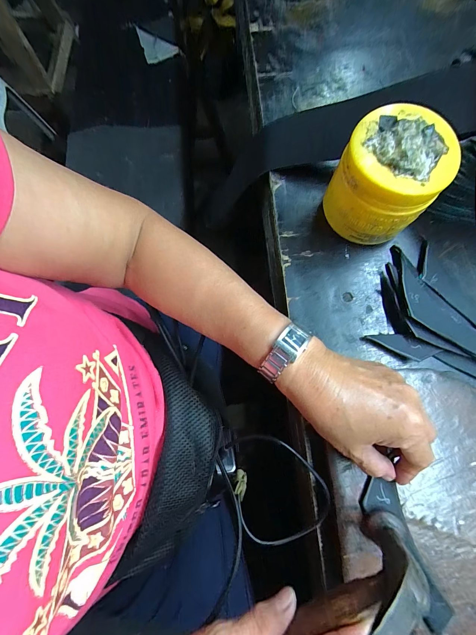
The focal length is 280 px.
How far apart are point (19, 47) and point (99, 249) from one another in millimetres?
1679

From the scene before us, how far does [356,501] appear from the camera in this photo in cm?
24.7

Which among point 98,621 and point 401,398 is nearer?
point 401,398

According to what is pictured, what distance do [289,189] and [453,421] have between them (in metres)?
0.293

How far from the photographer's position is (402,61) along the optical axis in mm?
362

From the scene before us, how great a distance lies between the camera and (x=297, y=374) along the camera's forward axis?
0.217 m

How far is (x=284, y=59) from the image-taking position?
0.366 meters

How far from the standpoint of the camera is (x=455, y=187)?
0.282m

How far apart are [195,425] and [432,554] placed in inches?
9.04

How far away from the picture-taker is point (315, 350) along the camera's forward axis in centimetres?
22.7

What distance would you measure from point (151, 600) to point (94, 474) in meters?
0.266

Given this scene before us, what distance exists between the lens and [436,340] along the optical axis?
281 mm

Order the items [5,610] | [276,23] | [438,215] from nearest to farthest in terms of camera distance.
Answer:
[5,610]
[438,215]
[276,23]

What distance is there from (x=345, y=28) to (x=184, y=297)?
437 mm

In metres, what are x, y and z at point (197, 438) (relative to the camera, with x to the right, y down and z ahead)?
(-0.040, 0.118, 0.275)

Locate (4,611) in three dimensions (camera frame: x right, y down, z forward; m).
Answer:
(-0.111, 0.140, 0.135)

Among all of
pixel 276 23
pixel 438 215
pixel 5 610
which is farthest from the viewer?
pixel 276 23

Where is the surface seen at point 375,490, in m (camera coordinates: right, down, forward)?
(0.120, 0.151, 0.247)

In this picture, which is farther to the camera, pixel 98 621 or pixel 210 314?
pixel 98 621

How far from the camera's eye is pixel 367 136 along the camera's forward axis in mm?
243

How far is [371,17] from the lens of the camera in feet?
1.247

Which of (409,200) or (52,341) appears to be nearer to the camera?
(52,341)

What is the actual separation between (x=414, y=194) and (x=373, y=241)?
71mm
